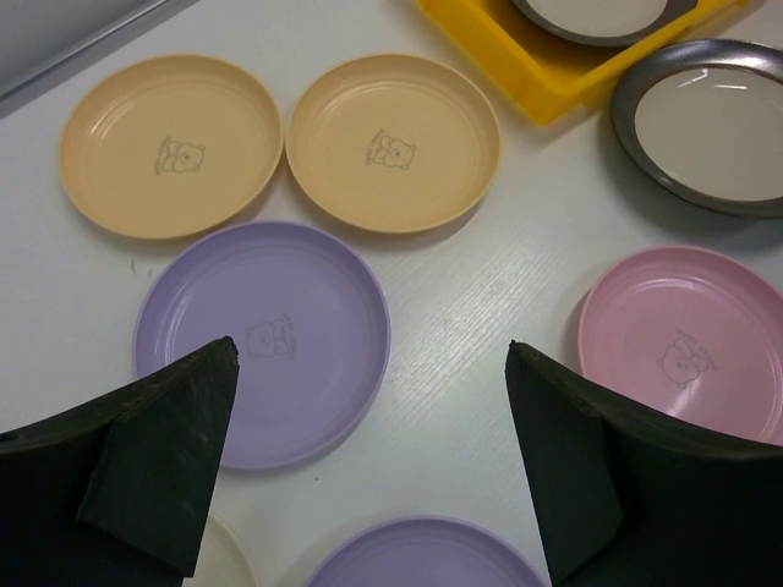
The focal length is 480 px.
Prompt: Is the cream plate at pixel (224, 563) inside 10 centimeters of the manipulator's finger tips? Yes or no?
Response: no

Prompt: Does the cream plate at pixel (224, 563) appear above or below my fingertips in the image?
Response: below

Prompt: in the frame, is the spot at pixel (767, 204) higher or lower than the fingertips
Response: higher

